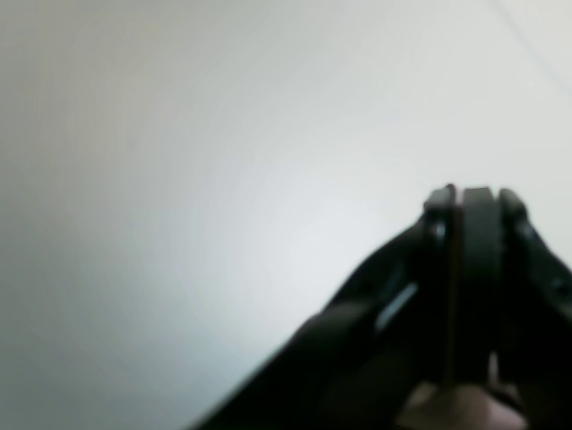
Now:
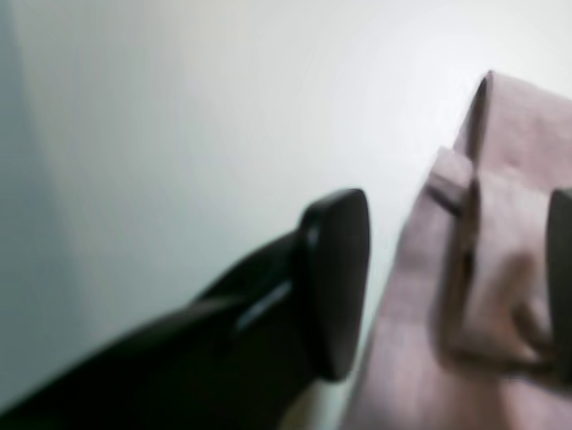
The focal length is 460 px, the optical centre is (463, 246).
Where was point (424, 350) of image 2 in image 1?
out of view
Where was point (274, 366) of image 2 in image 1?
on the gripper
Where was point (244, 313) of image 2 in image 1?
on the gripper
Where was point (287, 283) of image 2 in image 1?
on the gripper
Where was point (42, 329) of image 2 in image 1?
out of view
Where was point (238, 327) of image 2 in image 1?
on the gripper
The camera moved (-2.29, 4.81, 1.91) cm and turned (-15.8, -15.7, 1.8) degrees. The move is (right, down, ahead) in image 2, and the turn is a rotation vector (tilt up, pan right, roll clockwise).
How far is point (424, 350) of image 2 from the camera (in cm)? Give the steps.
Match in image 1: out of view, so can't triangulate
Depth by eye ~ 14.3 cm
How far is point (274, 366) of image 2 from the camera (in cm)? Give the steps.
Match in image 1: it moves with the camera, so can't triangulate
Depth by eye ~ 7.8 cm
